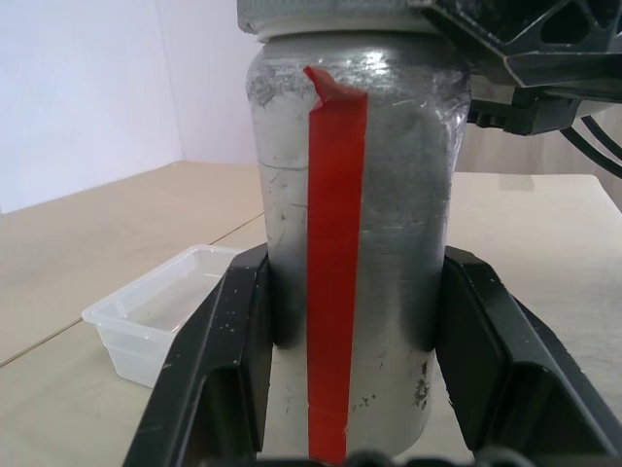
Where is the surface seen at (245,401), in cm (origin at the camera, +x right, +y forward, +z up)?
(-1.1, 6.3, -2.8)

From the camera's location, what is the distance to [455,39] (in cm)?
6.1

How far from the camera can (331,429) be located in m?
0.084

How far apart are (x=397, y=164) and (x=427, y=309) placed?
0.034m

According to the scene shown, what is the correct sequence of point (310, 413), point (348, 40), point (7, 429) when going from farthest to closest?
point (7, 429), point (310, 413), point (348, 40)

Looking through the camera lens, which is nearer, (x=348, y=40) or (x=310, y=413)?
(x=348, y=40)

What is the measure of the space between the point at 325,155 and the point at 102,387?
228 millimetres

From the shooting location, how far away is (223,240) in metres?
0.428

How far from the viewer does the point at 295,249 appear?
0.076m

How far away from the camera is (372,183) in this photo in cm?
6.5

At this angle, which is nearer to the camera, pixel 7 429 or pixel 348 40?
pixel 348 40

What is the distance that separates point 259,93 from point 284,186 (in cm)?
1.7

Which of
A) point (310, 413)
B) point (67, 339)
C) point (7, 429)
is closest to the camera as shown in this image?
point (310, 413)

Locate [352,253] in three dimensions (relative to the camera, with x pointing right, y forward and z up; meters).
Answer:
(0.007, 0.069, -0.003)

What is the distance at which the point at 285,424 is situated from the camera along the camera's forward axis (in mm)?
97

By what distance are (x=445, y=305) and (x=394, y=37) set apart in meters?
0.053

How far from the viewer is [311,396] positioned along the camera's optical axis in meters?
0.082

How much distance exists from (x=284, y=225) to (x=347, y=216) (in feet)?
0.048

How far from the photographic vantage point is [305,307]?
80 mm

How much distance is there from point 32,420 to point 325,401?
20.6cm

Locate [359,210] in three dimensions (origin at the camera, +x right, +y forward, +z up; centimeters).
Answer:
(0.8, 6.6, 0.4)

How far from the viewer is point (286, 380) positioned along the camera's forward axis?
92 millimetres

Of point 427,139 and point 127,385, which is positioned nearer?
point 427,139
